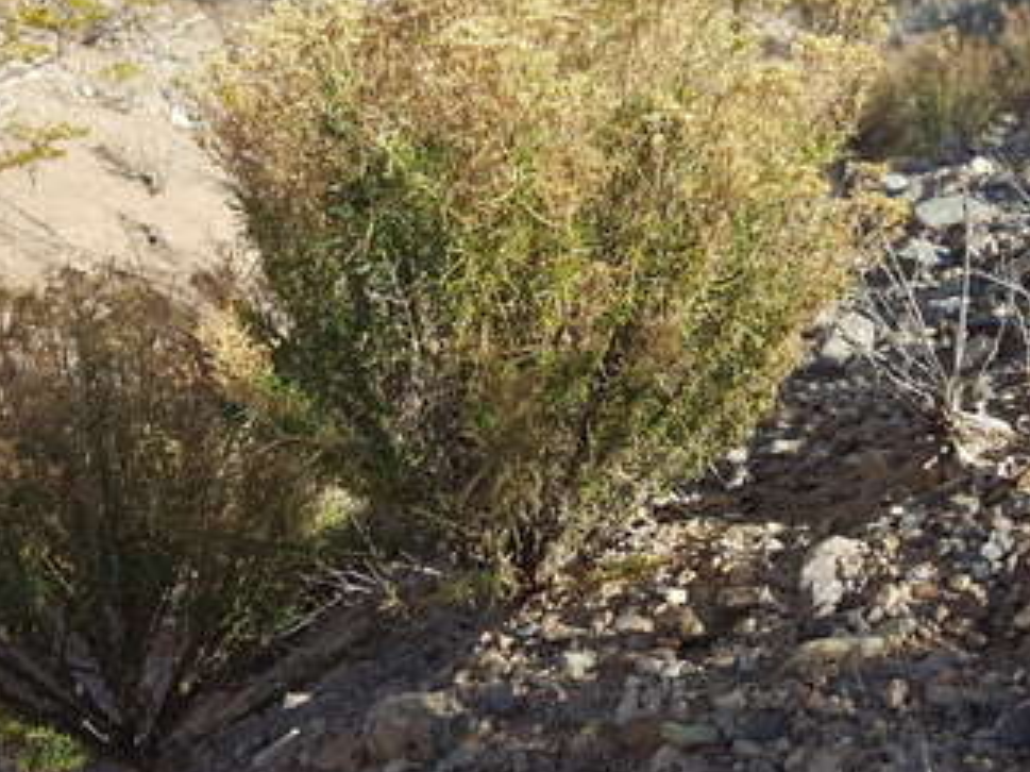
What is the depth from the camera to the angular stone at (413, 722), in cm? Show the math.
Opposite edges: (365, 717), (461, 717)
Actual size parallel to the image plane ≈ 25.2 cm
Size in pixels = 461 - 365 = 96 px
Focal length ≈ 1170 px
Depth = focal length · actual size / size in pixels = 1170 · 25.2 / 96 = 307.1 cm
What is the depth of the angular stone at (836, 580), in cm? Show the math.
Opposite edges: (831, 536), (831, 614)
Actual size parallel to the image plane ≈ 20.7 cm
Size in pixels = 614 - 536 = 78 px
Depth = focal length · actual size / size in pixels = 1170 · 20.7 / 78 = 310.5 cm
